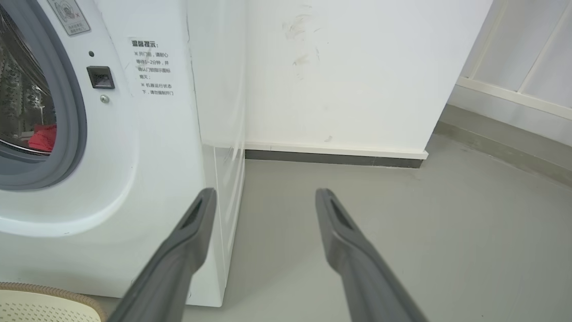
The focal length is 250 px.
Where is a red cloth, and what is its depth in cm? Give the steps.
Pixel: (41, 141)
Edges: (39, 149), (45, 125)
Apparent size = √((45 - 39)² + (149 - 125)²) = 25 px
Actual size ≈ 4.3 cm
Depth = focal length · actual size / apparent size = 250 · 4.3 / 25 = 43.0 cm
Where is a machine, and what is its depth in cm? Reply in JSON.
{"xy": [91, 87], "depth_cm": 25.7}
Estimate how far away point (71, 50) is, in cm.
23.4
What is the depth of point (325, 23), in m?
0.69
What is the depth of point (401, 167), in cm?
96.3
